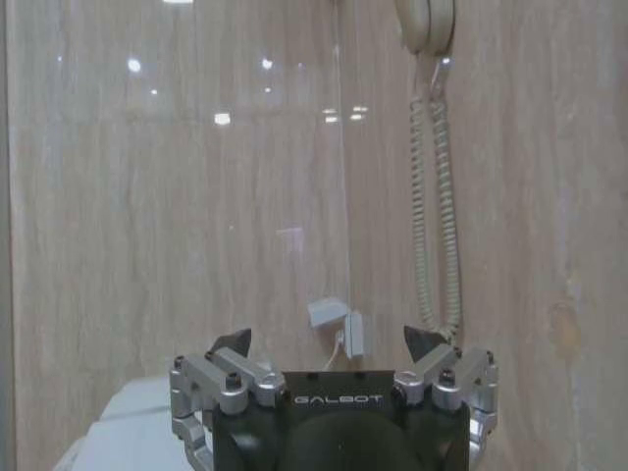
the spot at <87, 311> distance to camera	0.78 m
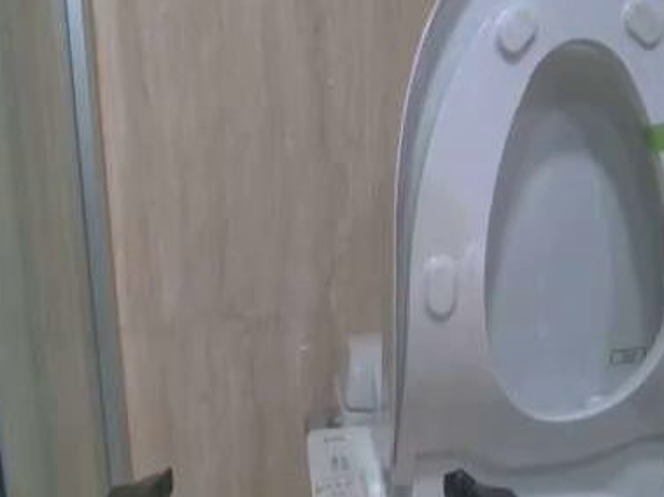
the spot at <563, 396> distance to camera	0.69 m
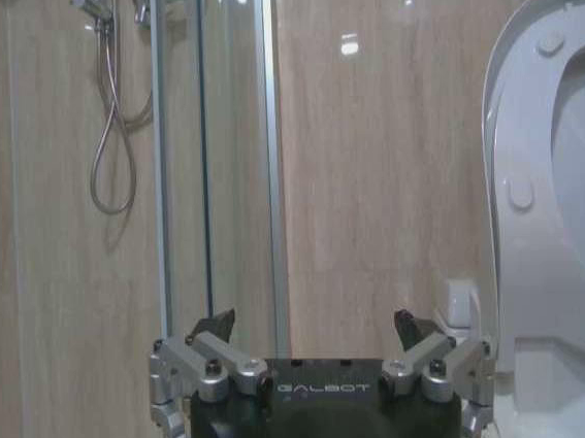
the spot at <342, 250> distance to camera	0.85 m
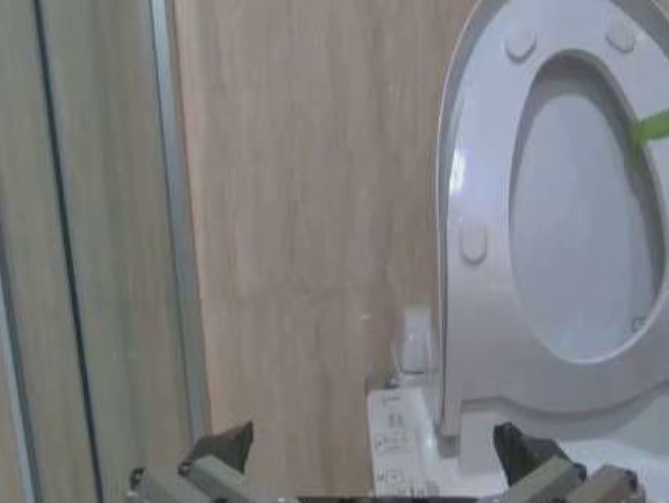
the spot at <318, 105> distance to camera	0.94 m
